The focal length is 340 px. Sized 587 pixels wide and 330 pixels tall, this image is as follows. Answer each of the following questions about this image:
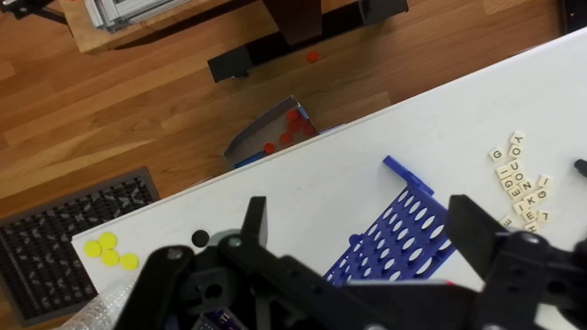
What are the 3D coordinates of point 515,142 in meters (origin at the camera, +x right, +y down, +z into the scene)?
(0.350, -0.040, 0.538)

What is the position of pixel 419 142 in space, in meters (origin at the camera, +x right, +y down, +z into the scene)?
(0.203, -0.040, 0.553)

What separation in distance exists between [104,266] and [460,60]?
1160mm

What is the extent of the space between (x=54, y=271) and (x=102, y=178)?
1.568 feet

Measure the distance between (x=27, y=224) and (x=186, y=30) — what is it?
3.382 ft

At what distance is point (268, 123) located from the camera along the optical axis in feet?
3.24

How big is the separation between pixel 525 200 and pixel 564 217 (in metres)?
0.07

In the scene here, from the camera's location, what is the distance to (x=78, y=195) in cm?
133.6

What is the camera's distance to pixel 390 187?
0.57 m

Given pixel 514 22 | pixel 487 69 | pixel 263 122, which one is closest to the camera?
pixel 487 69

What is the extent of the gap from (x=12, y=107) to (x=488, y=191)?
63.09 inches

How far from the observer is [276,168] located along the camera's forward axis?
58.0 centimetres

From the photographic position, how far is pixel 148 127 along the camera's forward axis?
1254 millimetres

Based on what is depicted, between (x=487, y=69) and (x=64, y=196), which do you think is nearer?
(x=487, y=69)

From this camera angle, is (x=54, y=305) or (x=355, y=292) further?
(x=54, y=305)

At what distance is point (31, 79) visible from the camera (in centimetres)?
126.0

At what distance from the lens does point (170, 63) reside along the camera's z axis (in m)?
1.20

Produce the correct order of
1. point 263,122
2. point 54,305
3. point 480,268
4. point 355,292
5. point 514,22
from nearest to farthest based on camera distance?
point 355,292, point 480,268, point 263,122, point 514,22, point 54,305

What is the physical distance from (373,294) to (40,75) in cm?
156.0

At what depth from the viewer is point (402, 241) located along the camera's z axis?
40.9 cm

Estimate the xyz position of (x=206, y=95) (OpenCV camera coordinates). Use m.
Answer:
(-0.322, -0.258, 1.212)

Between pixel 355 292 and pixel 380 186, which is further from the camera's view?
pixel 380 186

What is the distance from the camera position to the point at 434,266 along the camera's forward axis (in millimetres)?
334
